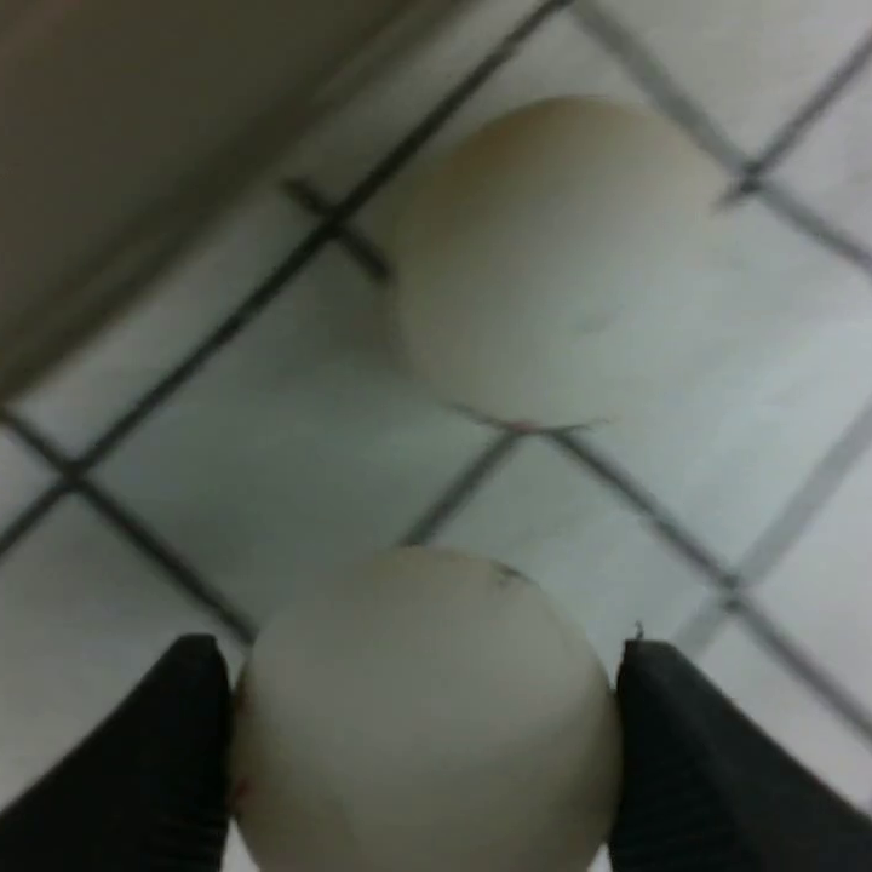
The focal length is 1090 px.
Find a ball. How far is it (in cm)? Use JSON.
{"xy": [426, 749], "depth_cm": 9.6}
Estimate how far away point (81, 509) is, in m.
0.147
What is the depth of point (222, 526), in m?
0.150
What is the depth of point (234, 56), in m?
0.065
